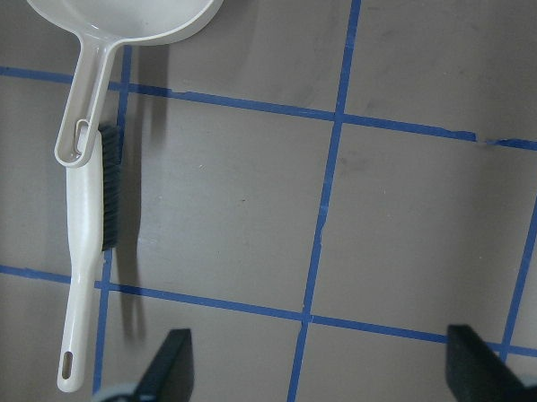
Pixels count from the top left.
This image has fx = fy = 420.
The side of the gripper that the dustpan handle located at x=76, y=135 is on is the left.
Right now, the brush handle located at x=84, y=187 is 35.6 centimetres from the gripper tips.
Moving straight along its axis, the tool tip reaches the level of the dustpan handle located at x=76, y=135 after 24.2 centimetres.
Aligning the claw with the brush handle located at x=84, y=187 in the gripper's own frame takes 22.3 centimetres left and 3.3 centimetres up.
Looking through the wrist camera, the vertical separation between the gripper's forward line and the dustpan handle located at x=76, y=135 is 8.5 centimetres up.
